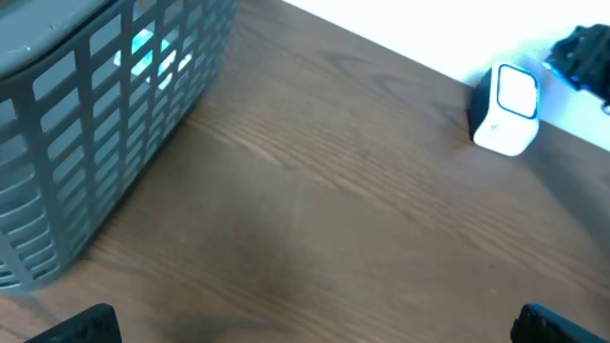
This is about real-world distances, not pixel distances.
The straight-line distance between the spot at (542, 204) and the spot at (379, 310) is 34.5 centimeters.
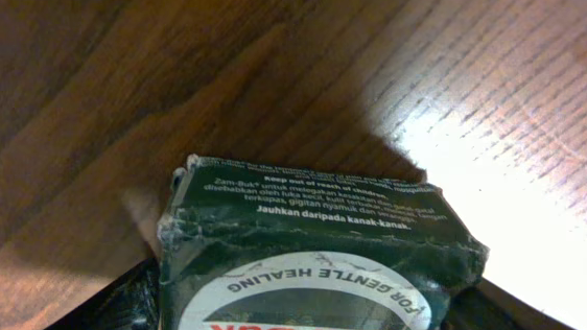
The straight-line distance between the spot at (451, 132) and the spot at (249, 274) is 5.8 centimeters.
